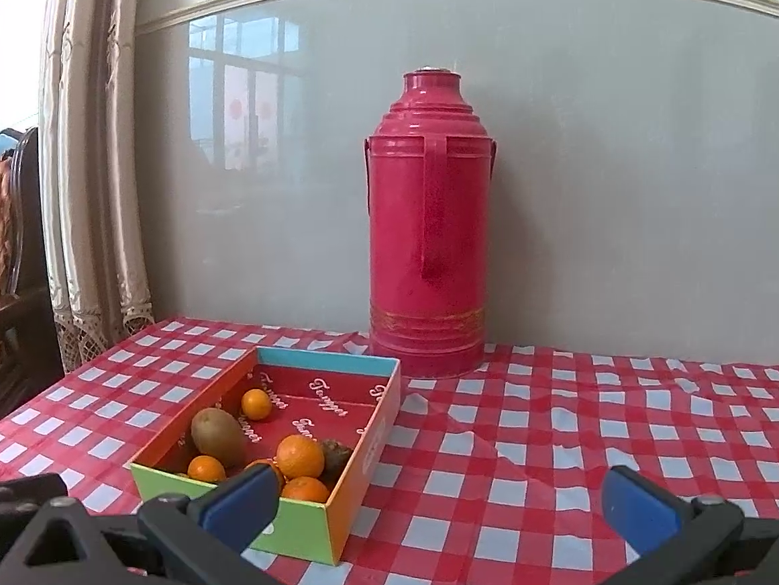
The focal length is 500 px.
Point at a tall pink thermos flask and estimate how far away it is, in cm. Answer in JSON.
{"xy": [430, 154], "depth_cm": 47.2}
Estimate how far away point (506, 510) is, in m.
0.388
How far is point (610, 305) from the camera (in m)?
0.683
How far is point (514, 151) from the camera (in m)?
0.636
